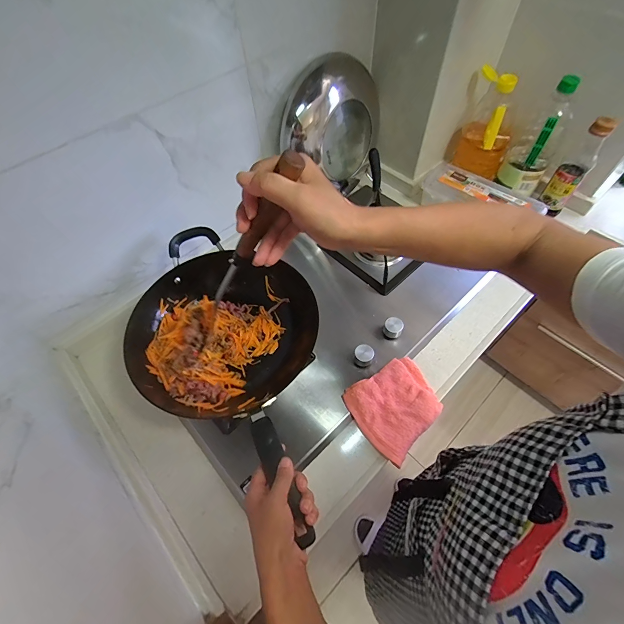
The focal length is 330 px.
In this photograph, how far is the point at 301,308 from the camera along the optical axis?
1.929 ft

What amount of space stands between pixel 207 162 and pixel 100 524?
23.26 inches

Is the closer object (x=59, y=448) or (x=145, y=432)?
(x=59, y=448)

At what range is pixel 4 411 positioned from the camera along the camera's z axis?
0.382m

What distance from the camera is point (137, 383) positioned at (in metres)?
0.502

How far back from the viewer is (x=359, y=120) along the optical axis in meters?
0.844

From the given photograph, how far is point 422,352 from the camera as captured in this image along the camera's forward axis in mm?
664

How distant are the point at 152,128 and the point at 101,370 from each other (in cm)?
45.9

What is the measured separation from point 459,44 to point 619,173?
0.567 metres

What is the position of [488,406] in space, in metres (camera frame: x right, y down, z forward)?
(0.826, 0.442, 1.551)

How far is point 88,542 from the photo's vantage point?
13.72 inches

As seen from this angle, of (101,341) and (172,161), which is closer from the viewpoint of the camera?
(172,161)

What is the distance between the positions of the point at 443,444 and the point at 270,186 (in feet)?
5.629

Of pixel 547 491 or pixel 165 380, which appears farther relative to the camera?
pixel 165 380

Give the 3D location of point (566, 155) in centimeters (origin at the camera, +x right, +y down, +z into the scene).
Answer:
(56.7, -35.0, 74.0)

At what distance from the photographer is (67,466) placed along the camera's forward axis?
422mm

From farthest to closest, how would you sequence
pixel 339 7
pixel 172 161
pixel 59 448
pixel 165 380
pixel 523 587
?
pixel 339 7 → pixel 172 161 → pixel 165 380 → pixel 59 448 → pixel 523 587

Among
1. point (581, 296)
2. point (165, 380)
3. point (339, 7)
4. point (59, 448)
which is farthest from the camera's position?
point (339, 7)

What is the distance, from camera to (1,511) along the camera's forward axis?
285 mm

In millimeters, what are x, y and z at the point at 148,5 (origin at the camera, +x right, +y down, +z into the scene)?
(-225, -422, 458)

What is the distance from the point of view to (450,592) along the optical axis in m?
0.262

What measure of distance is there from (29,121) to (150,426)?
0.503 m

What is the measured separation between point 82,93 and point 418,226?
0.513 metres
